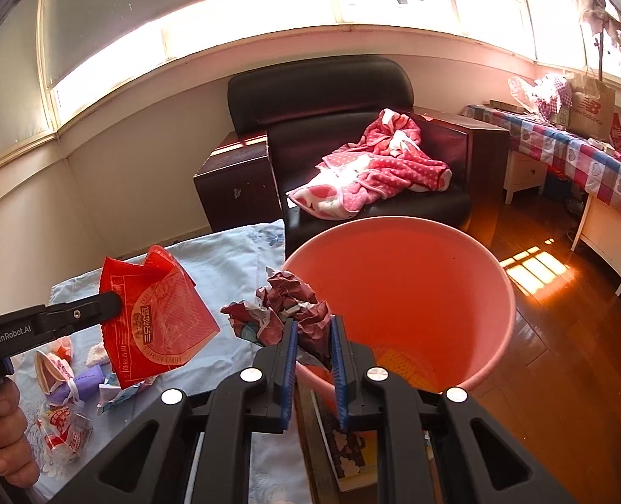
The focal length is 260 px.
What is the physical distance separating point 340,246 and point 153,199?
129.6 centimetres

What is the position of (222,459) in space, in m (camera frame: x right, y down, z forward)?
(-0.021, 0.049, 0.044)

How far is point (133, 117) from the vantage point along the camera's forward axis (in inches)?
36.46

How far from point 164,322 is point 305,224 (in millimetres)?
530

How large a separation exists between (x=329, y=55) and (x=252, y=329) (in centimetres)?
126.9

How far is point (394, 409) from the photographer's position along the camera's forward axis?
2.40 inches

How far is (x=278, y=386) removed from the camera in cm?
7.6

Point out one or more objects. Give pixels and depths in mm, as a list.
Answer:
- pink bucket (459, 283): 266 mm
- crumpled maroon wrapper (294, 304): 144 mm

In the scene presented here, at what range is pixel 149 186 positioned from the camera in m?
1.16

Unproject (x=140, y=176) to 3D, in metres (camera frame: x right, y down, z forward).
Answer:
(-0.883, -0.399, 1.114)

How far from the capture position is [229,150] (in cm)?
71.3

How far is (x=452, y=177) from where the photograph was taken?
71.0 cm

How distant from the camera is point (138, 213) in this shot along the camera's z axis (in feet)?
4.04

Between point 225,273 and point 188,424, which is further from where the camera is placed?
point 225,273

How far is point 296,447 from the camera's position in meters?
0.16

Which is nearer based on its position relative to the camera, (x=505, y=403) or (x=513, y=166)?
(x=505, y=403)

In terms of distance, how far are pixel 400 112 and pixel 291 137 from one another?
0.46m

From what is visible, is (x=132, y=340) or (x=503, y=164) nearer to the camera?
(x=132, y=340)
